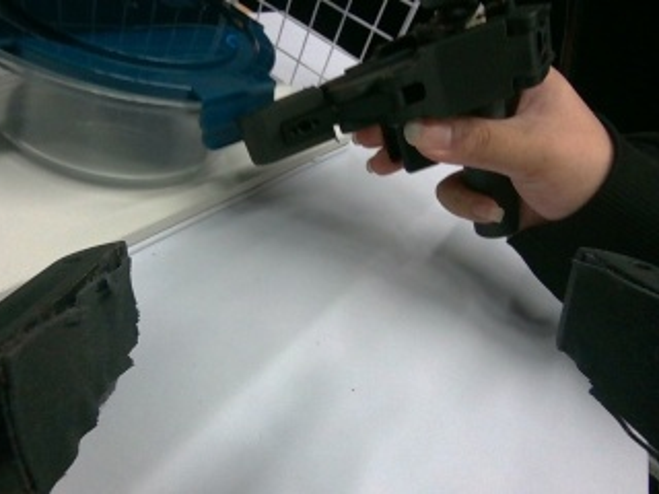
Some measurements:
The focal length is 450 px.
### What's the depth of the point at (110, 276) in this frame?
1. 34 mm
2. 319 mm
3. 72 mm
4. 151 mm
3. 72 mm

### Tell me how much more distant the point at (328, 219) is than the point at (439, 147).
1. 95 mm
2. 51 mm
3. 28 mm
4. 15 mm
1. 95 mm

### Could you estimate how far the point at (276, 175) is from the camera?
1. 299 mm
2. 587 mm
1. 299 mm

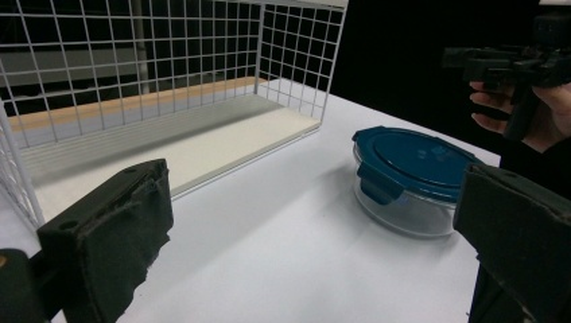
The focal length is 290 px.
### What's the depth of the dark blue lid seen at (412, 154) in this frame?
1. 1467 mm
2. 671 mm
3. 307 mm
4. 140 mm
3. 307 mm

### Tell me how much more distant the point at (327, 237) is than the point at (124, 268).
1. 83 mm
2. 134 mm
3. 216 mm
4. 51 mm
3. 216 mm

### Could you estimate how far the point at (544, 307) is from the camera?
1. 61 mm
2. 14 mm
3. 29 mm
4. 127 mm
1. 61 mm

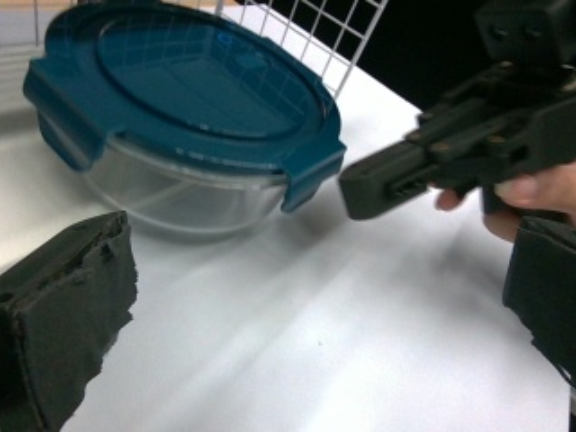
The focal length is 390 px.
### What's the depth of the teal lid seen at (189, 85) in this frame?
1. 210 mm
2. 572 mm
3. 346 mm
1. 210 mm

### Tell me how much more distant the point at (263, 89) is than the point at (494, 144).
1. 72 mm
2. 134 mm
1. 72 mm

### Could you estimate how far the point at (132, 60) is from the camera?
1. 409 mm
2. 208 mm
2. 208 mm

